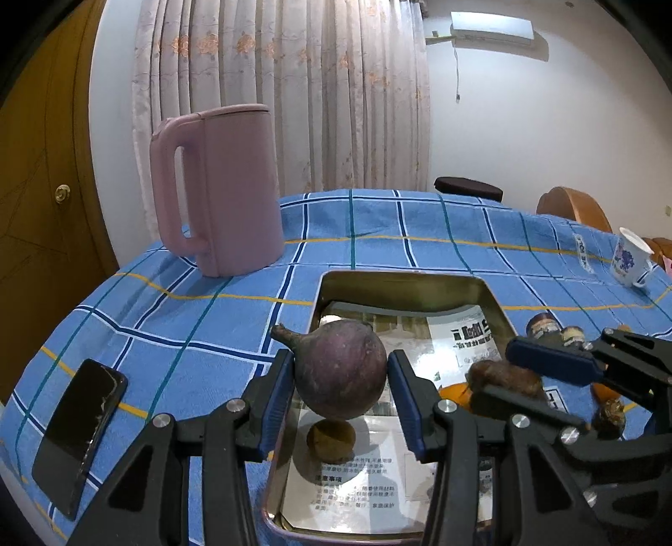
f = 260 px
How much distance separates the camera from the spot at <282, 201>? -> about 17.3 in
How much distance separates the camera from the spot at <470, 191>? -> about 69.5 in
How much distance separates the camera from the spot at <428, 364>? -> about 7.6 in
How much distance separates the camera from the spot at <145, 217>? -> about 25.5 in
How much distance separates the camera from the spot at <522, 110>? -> about 58.6 in
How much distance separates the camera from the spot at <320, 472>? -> about 4.8 in
